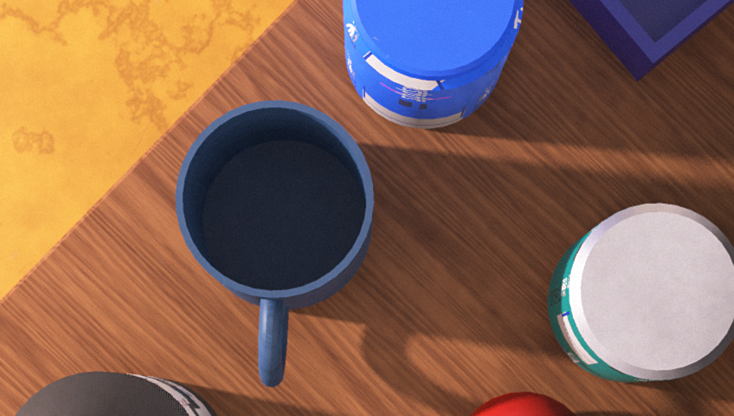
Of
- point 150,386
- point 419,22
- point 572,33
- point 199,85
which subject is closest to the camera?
point 150,386

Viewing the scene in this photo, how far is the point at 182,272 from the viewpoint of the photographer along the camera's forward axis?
967 mm

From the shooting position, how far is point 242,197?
3.169 ft

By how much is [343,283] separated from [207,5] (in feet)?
2.765

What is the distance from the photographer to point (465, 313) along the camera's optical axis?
96.5 cm

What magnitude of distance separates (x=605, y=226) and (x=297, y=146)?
17.5 cm

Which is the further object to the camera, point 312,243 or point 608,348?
point 312,243

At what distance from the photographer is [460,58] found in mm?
830

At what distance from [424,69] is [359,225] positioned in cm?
15.2

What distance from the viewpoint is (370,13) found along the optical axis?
32.73 inches

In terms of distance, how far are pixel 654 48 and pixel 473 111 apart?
9.4 cm

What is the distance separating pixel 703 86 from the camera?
3.201 ft

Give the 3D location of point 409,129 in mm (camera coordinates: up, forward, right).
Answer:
(37, 973, 20)

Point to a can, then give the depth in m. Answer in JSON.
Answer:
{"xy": [645, 295], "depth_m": 0.856}

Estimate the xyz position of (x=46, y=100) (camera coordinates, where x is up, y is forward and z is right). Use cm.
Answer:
(9.1, 174.3, -27.2)

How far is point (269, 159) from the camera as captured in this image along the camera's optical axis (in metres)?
0.968

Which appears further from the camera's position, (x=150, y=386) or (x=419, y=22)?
(x=419, y=22)

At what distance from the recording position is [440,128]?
38.32 inches
